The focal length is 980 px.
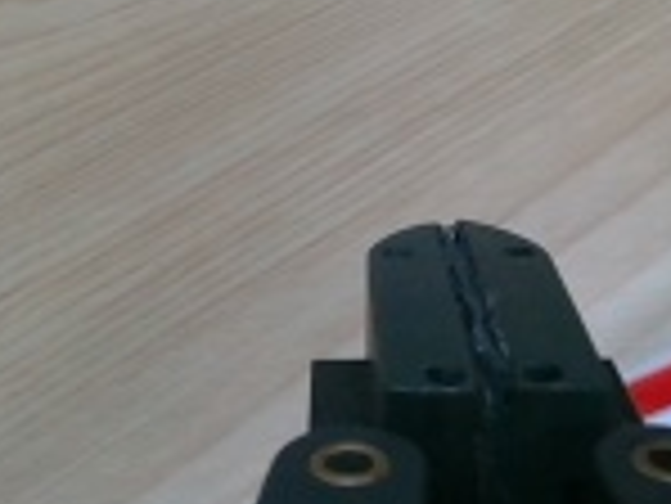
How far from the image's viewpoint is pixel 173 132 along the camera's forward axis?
18.3 cm

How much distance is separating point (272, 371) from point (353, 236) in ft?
0.091

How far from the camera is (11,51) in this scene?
19.4cm

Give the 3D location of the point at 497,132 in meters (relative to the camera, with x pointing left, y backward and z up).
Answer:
(-0.029, -0.177, 0.022)

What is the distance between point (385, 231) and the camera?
0.170 m

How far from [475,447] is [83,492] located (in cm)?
9.4

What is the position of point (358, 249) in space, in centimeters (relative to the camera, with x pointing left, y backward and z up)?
(-0.4, -16.9, 0.0)

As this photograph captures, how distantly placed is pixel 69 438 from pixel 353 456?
9.7 centimetres

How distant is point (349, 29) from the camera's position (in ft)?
0.624

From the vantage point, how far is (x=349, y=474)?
0.072 meters

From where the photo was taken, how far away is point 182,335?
16.5 centimetres

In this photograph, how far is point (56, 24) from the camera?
0.645 ft

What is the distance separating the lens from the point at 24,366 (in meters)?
0.164

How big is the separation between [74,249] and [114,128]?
1.02 inches

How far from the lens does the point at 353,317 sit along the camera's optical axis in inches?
6.44

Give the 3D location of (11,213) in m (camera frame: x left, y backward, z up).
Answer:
(0.059, -0.178, 0.007)
